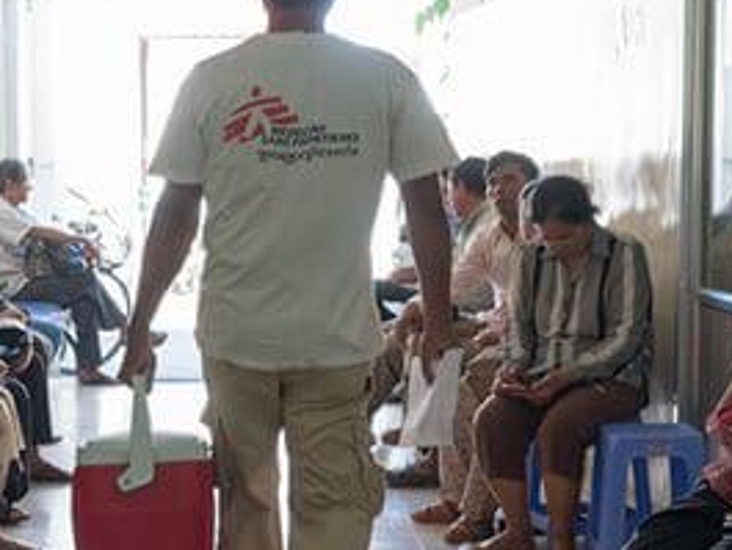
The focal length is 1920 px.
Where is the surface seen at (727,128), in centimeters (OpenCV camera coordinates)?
(116, -47, 630)

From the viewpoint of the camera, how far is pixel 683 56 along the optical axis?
6.57 meters

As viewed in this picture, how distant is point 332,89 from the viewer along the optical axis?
147 inches

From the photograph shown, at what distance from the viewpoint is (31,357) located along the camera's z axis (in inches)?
263

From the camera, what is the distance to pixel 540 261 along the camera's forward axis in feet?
18.9

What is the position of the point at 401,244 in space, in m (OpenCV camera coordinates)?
(0.18, -0.16, 10.02)

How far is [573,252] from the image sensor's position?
5.67 m

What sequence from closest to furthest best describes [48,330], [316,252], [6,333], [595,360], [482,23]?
[316,252] < [595,360] < [6,333] < [48,330] < [482,23]

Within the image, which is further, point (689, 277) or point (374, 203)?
point (689, 277)

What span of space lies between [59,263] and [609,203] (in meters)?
3.60

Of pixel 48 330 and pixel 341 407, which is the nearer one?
pixel 341 407

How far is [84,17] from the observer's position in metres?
17.6

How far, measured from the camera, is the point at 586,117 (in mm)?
7926

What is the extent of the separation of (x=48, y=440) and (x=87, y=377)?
3327mm

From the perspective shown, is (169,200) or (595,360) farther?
(595,360)

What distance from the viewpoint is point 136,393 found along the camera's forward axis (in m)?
3.74

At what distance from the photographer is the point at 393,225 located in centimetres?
1479

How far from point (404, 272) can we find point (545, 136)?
0.88 m

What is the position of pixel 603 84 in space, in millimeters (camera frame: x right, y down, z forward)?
(925, -742, 7632)

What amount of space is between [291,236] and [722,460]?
0.92 m

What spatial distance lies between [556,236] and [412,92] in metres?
1.92

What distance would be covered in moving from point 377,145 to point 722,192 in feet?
9.32

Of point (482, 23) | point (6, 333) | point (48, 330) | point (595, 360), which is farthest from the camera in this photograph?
point (482, 23)
